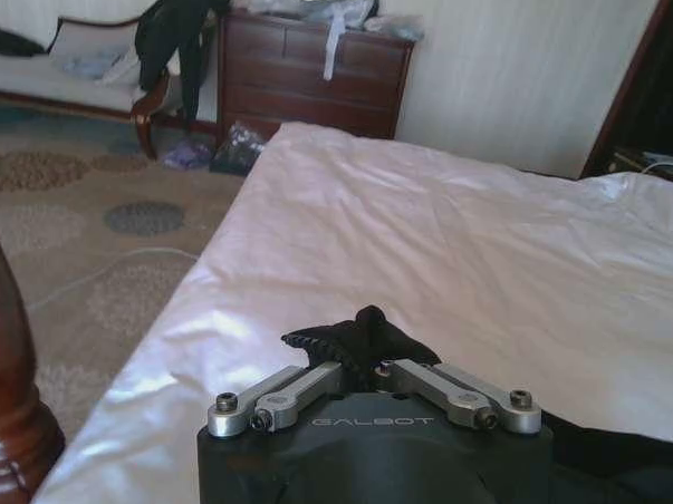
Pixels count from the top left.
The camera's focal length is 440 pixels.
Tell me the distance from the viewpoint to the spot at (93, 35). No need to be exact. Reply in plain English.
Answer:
Measured from the camera, the spot at (93, 35) is 2.9 meters away.
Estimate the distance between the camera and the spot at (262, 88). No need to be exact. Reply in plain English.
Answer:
The spot at (262, 88) appears at a camera distance of 2.8 meters.
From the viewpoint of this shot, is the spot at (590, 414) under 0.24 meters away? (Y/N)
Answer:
N
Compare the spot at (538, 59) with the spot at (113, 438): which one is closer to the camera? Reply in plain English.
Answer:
Comparing the spot at (538, 59) with the spot at (113, 438), the nearer to the camera is the spot at (113, 438).
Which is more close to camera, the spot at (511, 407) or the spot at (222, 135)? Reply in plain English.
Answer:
Checking the spot at (511, 407) against the spot at (222, 135), the one with less depth is the spot at (511, 407).
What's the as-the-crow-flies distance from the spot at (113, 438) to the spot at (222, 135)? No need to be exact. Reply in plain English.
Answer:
The distance from the spot at (113, 438) to the spot at (222, 135) is 2.7 meters.
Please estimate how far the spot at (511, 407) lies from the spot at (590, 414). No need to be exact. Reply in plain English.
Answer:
Going straight from the spot at (511, 407) to the spot at (590, 414) covers 0.5 meters.
